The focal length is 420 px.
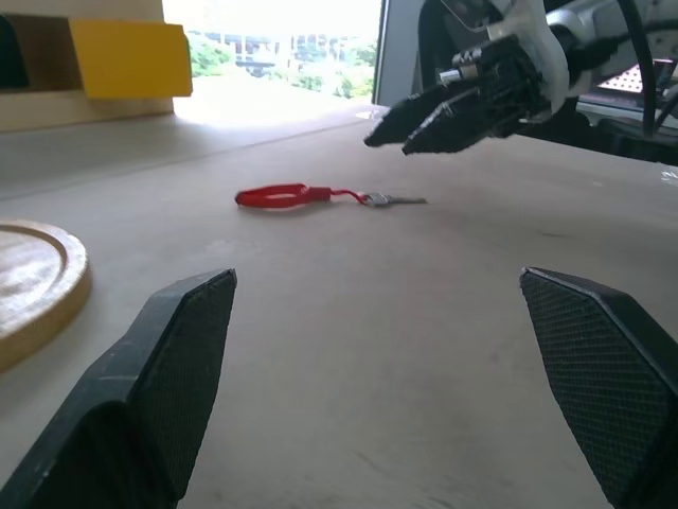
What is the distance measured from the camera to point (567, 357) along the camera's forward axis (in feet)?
0.269

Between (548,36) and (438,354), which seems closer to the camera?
(438,354)

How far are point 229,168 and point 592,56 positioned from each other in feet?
0.946

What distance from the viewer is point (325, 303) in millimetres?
196

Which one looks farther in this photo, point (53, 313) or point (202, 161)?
point (202, 161)

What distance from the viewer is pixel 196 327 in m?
0.077

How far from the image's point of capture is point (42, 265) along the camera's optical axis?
19.1 cm

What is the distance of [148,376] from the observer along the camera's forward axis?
6.2 cm

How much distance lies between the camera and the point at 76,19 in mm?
415

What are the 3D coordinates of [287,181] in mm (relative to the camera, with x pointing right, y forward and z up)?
(-42, 336, 60)

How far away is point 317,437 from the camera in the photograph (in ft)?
0.436

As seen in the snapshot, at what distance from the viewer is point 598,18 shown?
0.281 metres

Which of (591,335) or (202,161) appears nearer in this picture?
(591,335)

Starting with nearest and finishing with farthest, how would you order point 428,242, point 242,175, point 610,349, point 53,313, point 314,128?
point 610,349
point 53,313
point 428,242
point 242,175
point 314,128

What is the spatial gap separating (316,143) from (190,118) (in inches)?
7.12

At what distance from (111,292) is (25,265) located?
0.040 meters

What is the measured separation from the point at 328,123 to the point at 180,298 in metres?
0.497

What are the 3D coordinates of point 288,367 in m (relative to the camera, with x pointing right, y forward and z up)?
(-0.019, 0.158, -0.042)

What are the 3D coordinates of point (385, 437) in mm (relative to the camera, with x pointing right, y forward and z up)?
(15, 135, -59)

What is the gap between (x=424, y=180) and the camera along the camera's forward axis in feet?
1.178

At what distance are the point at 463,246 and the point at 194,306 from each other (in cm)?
20.8

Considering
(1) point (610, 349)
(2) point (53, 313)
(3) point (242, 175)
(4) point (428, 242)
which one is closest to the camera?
(1) point (610, 349)

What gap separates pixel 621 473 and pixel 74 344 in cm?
17.8
